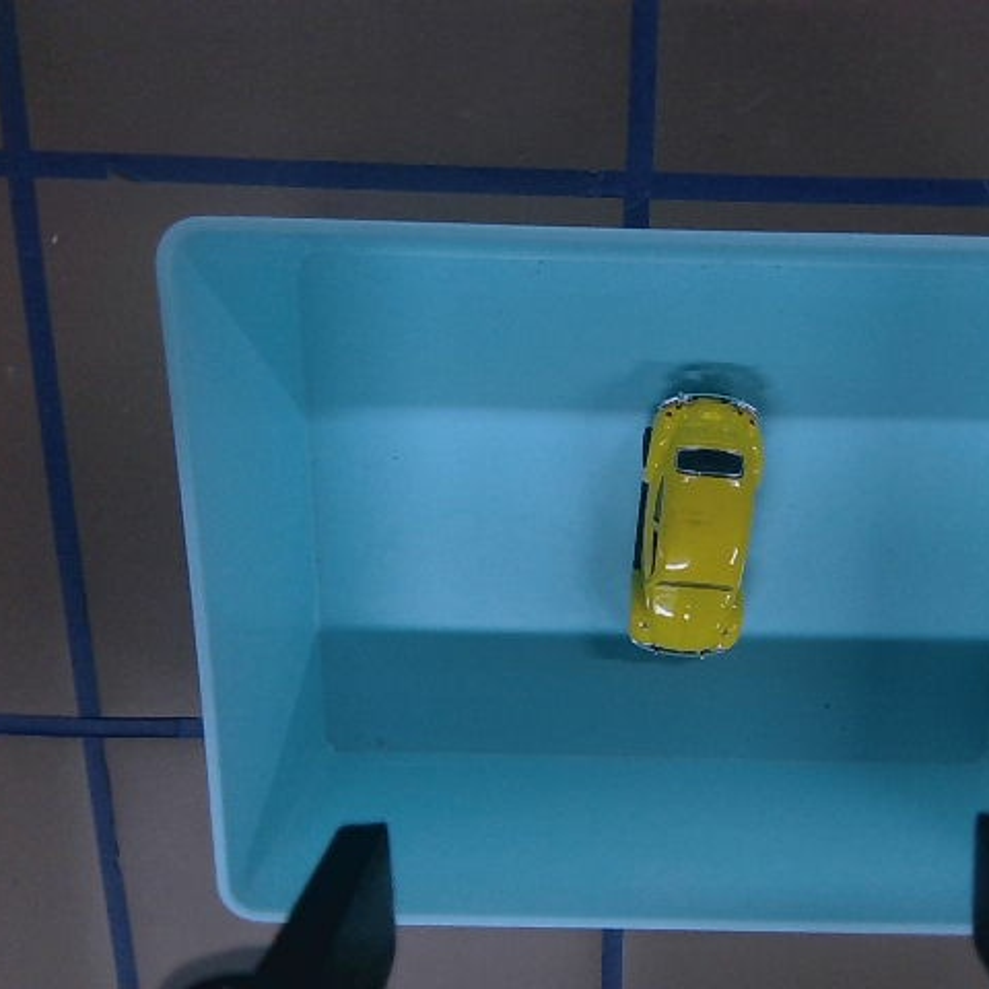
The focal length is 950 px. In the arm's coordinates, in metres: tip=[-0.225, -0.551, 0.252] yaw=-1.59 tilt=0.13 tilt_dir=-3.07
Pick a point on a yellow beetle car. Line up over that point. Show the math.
Yellow beetle car: at (705, 437)
Where the gripper would land: (628, 503)
Offset right in the picture ≈ 0.029 m
Offset up in the picture ≈ 0.032 m
Picture right, in the arm's axes = (cos(yaw), sin(yaw)) = (cos(-1.59), sin(-1.59)) = (-0.019, -1.000)
Picture up, in the arm's axes = (-sin(yaw), cos(yaw)) = (1.000, -0.019)
Move = offset right * picture right + offset up * picture up = 0.029 * (-0.019, -1.000) + 0.032 * (1.000, -0.019) = (0.031, -0.030) m
Goal = tip + move = (-0.225, -0.551) + (0.031, -0.030) = (-0.194, -0.581) m
Length of the move = sqrt(0.031^2 + (-0.030)^2) = 0.043 m
Lined up already (within 0.02 m)? 0.043 >= 0.02, so no
